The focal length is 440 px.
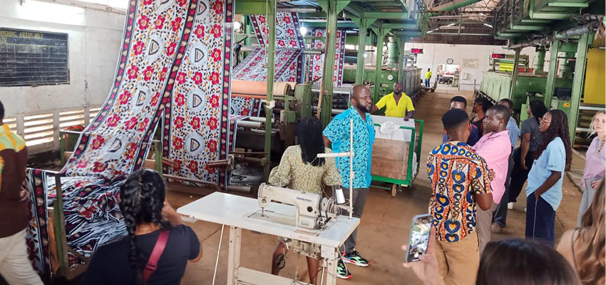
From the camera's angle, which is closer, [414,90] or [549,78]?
[549,78]

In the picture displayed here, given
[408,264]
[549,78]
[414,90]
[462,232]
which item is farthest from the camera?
[414,90]

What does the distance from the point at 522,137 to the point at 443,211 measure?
2745 millimetres

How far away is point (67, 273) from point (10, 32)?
392 cm

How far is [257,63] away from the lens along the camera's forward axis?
7.09 metres

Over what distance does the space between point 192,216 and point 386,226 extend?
2.74 m

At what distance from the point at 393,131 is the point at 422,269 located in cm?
376

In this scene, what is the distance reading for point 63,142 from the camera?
432 centimetres

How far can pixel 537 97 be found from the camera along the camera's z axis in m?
11.3

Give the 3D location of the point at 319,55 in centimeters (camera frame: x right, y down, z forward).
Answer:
(41, -220, 1124)

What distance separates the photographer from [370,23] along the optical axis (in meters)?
8.80

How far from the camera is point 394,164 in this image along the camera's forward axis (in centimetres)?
571

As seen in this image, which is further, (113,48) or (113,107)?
(113,48)

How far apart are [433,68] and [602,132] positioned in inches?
1124

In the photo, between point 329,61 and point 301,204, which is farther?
point 329,61

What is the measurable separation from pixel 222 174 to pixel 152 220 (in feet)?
13.0

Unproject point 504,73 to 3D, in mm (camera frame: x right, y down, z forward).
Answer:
(6587, -2250, 14492)

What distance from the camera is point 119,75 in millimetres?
4559

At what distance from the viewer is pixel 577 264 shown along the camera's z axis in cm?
156

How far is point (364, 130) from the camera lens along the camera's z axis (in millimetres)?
3576

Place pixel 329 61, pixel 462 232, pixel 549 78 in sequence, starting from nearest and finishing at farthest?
pixel 462 232
pixel 329 61
pixel 549 78

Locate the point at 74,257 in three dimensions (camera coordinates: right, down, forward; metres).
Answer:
(-1.73, 0.87, 3.36)

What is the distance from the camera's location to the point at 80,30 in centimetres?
678
